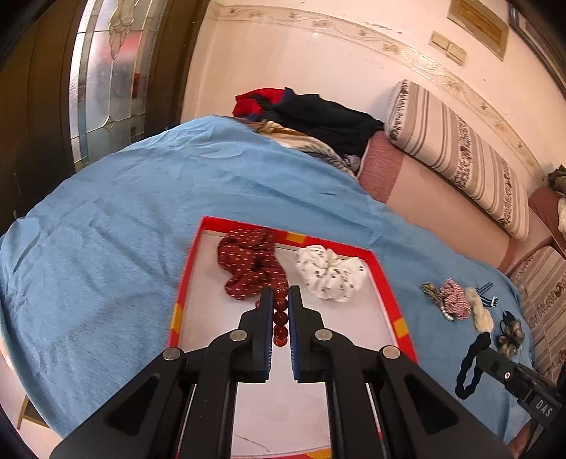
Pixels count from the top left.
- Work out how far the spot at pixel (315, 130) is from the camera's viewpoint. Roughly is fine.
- 63 centimetres.
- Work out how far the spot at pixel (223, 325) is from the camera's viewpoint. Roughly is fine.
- 19 centimetres.
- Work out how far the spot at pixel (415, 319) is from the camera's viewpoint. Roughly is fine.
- 29 centimetres.
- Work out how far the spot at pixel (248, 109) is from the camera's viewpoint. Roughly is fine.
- 72 centimetres.
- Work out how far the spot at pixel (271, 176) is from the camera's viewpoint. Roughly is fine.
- 47 centimetres.
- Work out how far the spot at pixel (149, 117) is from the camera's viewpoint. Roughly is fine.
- 72 centimetres.
